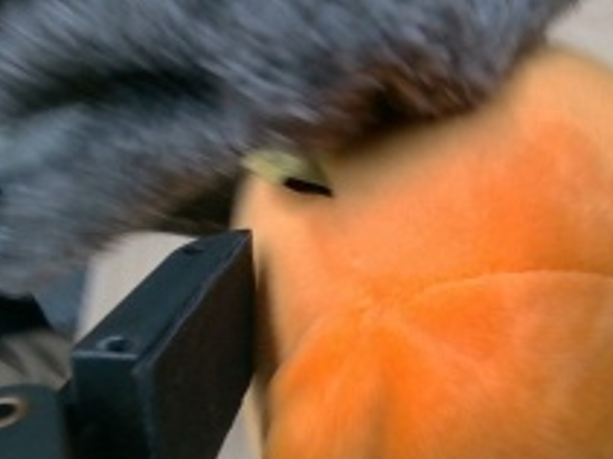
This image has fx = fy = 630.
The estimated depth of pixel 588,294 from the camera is 9.4 centimeters.
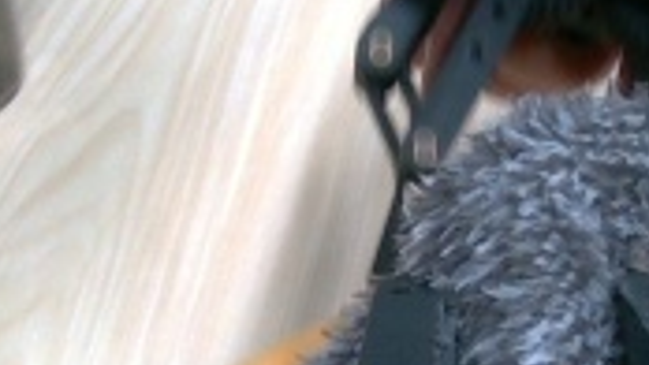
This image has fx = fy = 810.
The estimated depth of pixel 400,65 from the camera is 16.9 centimeters.
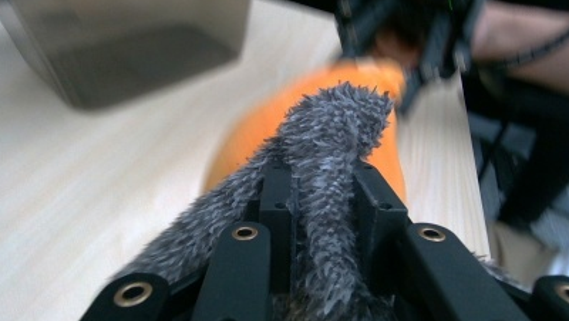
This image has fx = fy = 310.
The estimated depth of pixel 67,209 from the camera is 21.2 centimeters.
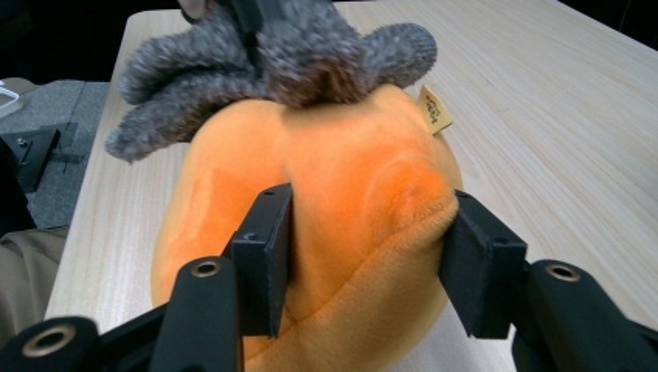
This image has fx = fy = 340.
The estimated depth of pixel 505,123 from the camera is 28.3 centimeters.
